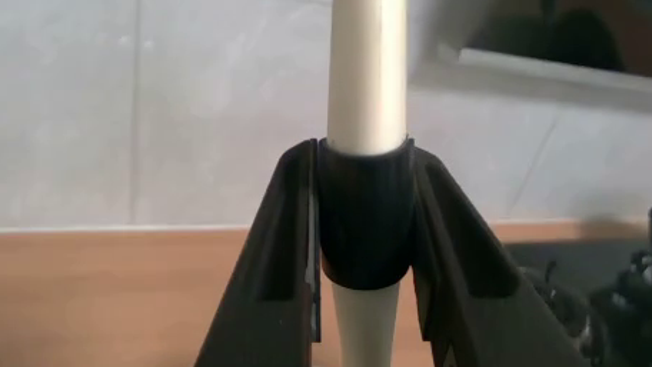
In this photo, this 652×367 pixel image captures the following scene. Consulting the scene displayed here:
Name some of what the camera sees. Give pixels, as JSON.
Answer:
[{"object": "pale handle", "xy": [368, 47]}]

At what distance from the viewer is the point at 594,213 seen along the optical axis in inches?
41.92

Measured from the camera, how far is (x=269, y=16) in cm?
59.6

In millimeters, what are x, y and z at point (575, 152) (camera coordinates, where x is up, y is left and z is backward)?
(63, -497, -923)

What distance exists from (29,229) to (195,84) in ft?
1.07

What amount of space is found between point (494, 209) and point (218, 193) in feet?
1.82

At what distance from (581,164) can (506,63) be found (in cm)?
45.6

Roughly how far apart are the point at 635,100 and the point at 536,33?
16.55 inches

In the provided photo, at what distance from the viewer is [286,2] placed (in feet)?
1.94

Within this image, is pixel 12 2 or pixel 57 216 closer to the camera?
pixel 12 2

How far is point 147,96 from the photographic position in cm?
60.8

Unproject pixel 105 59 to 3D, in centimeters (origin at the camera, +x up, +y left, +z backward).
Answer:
(15.3, 27.1, -56.7)

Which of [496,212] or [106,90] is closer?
[106,90]

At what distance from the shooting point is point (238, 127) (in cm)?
67.4

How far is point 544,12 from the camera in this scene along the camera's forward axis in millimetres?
586

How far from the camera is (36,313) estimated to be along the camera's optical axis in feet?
1.75

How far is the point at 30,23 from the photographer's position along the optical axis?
521 millimetres

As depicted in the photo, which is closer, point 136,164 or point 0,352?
point 0,352
